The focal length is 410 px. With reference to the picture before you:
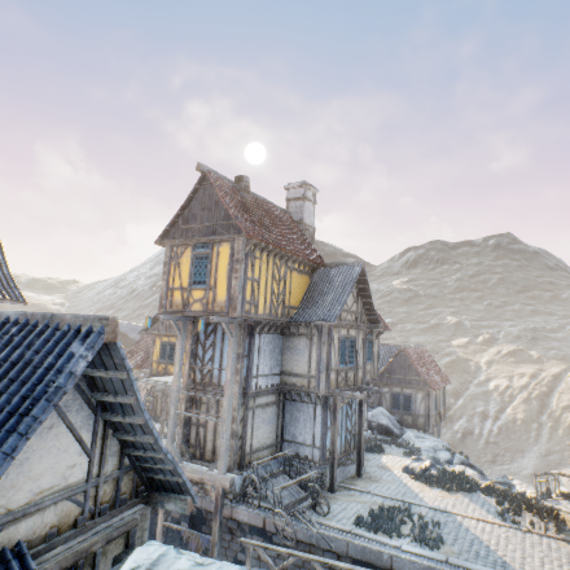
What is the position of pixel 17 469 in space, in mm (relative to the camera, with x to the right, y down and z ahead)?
(-3217, 2229, 5226)

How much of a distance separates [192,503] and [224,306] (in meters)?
9.00

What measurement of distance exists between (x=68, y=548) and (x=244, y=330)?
37.7ft

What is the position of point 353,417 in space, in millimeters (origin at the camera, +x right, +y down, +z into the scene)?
(3330, 6450, 20234)

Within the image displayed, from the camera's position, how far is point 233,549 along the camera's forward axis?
15748mm

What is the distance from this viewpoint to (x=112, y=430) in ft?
21.8

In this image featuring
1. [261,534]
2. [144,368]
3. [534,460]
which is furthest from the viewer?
[534,460]

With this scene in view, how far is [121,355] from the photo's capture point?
18.4ft

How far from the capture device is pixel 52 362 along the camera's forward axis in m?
5.08

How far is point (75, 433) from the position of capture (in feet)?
19.6

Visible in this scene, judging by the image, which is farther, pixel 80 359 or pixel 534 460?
pixel 534 460

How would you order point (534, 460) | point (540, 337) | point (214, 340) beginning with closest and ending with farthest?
point (214, 340), point (534, 460), point (540, 337)

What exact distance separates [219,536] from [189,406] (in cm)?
509

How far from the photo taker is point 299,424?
741 inches

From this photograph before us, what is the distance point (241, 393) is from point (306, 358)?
10.7ft

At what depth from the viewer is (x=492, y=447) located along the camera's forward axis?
49122mm

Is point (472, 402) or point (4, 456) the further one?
point (472, 402)

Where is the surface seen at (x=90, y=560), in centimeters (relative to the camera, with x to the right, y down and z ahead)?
(-267, 379, 597)

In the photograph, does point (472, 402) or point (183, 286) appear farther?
point (472, 402)

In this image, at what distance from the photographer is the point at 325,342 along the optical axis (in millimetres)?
17979

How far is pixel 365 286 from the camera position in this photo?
66.5 feet

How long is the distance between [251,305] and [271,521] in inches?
300

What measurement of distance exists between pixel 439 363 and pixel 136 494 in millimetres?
70555
